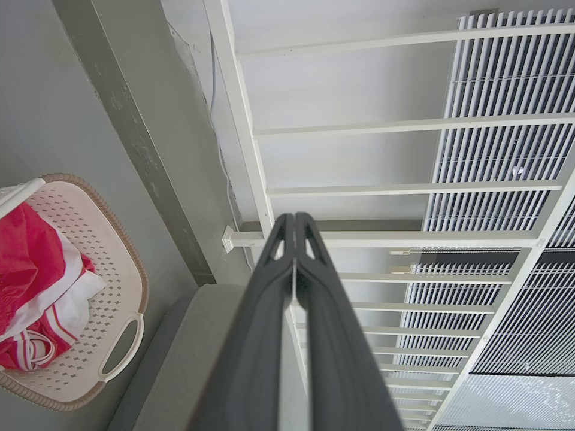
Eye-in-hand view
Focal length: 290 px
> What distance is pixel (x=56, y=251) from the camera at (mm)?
403 mm
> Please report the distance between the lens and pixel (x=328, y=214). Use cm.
120.3 cm
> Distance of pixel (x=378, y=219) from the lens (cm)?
118.9 cm
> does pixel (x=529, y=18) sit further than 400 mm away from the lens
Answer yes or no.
yes
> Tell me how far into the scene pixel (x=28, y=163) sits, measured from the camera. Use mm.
440 mm
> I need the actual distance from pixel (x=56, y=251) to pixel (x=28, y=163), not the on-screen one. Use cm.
16.3 cm
